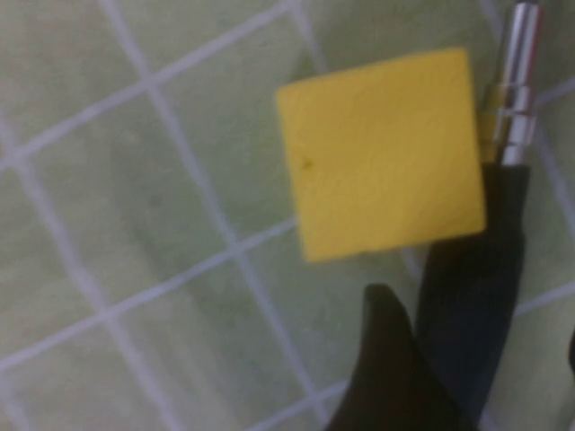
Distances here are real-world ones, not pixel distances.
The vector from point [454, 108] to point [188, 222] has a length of 0.074 m.
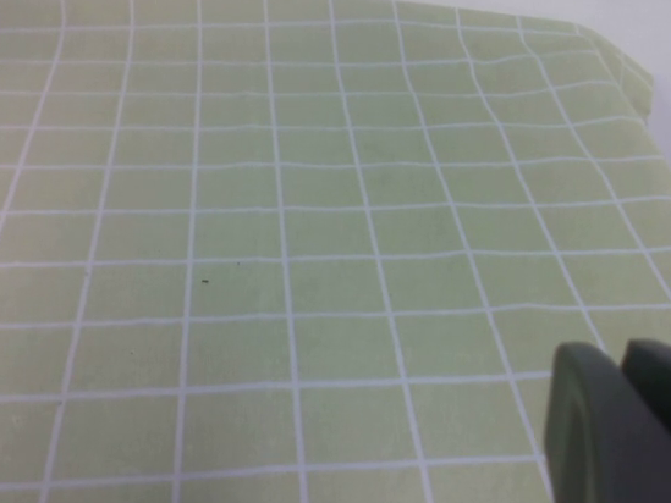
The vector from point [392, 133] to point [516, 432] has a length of 0.222 m.
